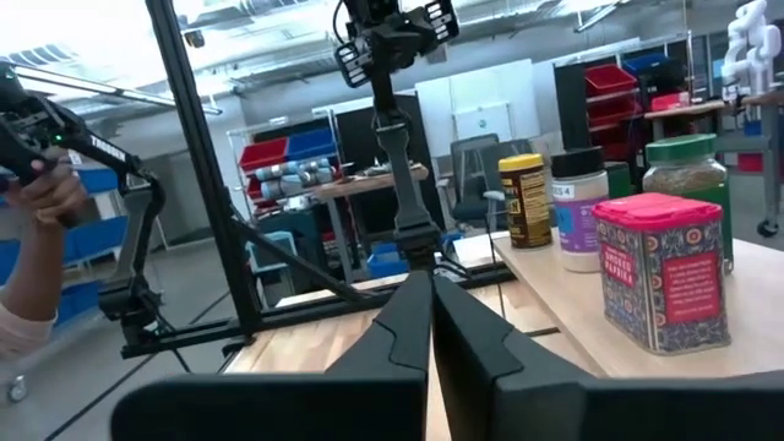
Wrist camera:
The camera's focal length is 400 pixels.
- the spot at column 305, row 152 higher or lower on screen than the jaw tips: higher
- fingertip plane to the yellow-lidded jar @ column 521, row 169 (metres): 0.34
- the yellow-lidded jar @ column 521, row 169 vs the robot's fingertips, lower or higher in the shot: higher
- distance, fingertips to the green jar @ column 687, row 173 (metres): 0.28
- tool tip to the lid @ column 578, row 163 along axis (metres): 0.24
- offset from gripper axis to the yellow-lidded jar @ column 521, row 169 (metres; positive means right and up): [0.13, -0.04]
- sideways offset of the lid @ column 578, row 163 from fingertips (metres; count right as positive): 0.15
